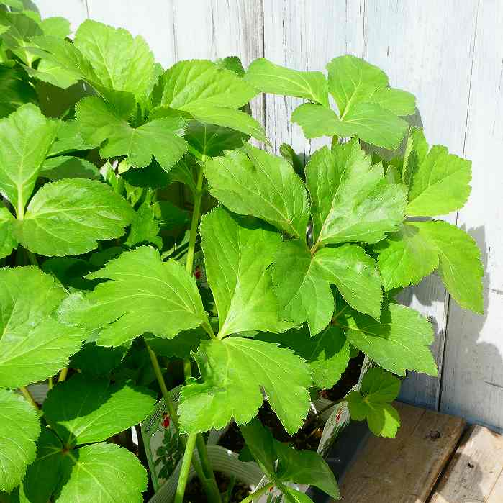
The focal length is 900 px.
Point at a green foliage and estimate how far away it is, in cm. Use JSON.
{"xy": [245, 391], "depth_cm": 54.9}
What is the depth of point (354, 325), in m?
0.659
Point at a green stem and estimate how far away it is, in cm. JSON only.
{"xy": [194, 220], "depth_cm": 67.0}
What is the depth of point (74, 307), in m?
0.595
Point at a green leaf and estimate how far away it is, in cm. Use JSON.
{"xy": [137, 299], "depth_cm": 56.8}
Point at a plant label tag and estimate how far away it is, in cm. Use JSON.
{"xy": [161, 442], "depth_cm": 67.4}
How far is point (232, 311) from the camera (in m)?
0.602
